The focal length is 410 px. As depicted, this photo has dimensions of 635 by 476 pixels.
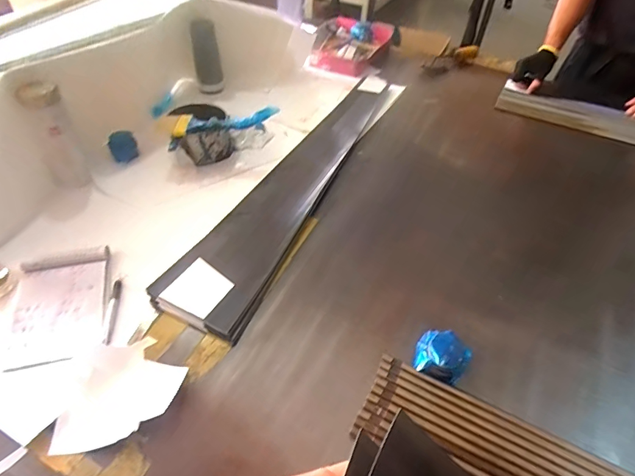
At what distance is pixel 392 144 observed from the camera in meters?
1.047

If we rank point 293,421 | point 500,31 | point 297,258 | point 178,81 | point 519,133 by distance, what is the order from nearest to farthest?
point 293,421 → point 297,258 → point 519,133 → point 178,81 → point 500,31

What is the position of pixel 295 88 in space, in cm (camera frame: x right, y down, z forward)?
(-6.9, -46.2, 127.0)

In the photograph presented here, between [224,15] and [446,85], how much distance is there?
0.693m

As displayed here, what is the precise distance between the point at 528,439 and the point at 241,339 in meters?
0.425

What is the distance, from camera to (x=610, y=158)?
1056 mm

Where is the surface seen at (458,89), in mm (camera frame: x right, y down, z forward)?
(433, -454, 1262)

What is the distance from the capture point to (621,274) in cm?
79.3

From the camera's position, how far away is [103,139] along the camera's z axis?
1.050 m

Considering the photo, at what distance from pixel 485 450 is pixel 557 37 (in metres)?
1.209

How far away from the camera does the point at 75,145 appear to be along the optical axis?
97.5 centimetres

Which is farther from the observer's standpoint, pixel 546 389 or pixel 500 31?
pixel 500 31

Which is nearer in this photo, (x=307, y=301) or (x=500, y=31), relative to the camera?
(x=307, y=301)

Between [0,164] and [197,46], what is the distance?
598mm

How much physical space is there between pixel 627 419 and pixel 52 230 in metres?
1.092

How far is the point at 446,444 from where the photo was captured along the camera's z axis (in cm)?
53.6

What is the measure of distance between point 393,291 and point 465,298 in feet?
0.413

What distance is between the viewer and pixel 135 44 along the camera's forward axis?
40.56 inches

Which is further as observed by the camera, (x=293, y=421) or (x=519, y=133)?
(x=519, y=133)

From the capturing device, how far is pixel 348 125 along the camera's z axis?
1.104 meters

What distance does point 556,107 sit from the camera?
47.03 inches

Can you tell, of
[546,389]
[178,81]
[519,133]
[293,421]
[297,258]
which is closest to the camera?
[293,421]

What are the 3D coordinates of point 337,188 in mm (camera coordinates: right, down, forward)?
(45, -112, 923)
